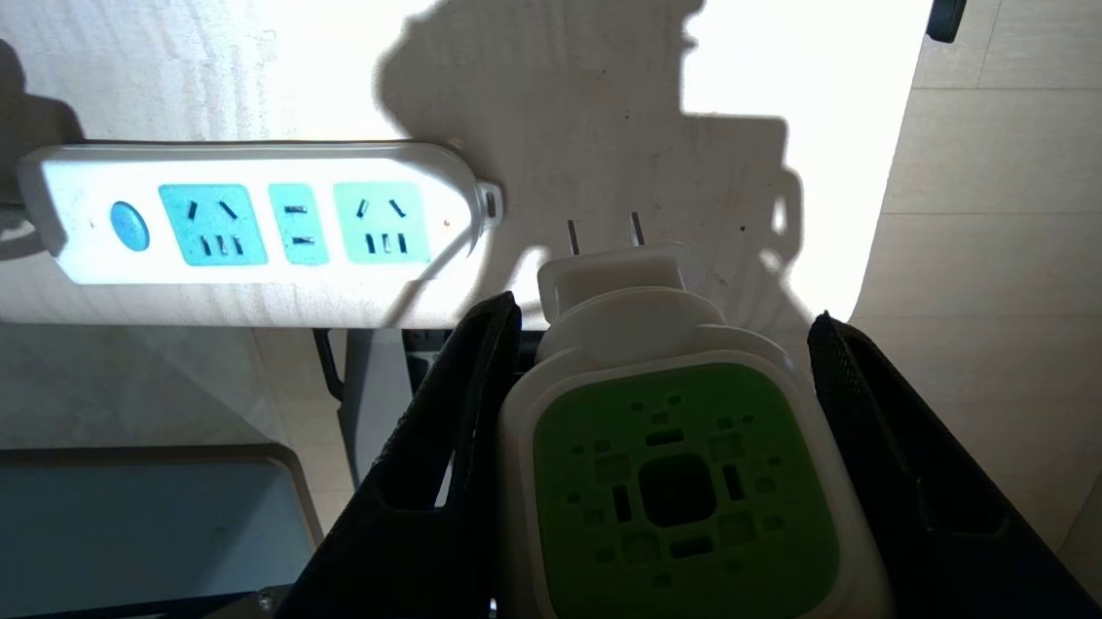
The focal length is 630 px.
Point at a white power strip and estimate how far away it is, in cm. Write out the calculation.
Pixel: (290, 212)
Edges: (30, 214), (503, 210)
Apparent size = sqrt((503 - 30)^2 + (214 - 210)^2) = 473 px
True size ≈ 20.5 cm
Distance from the camera = focal length * true size / apparent size = 630 * 20.5 / 473 = 27.3 cm
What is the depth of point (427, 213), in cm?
26.9
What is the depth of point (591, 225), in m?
0.286
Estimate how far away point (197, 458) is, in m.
1.252
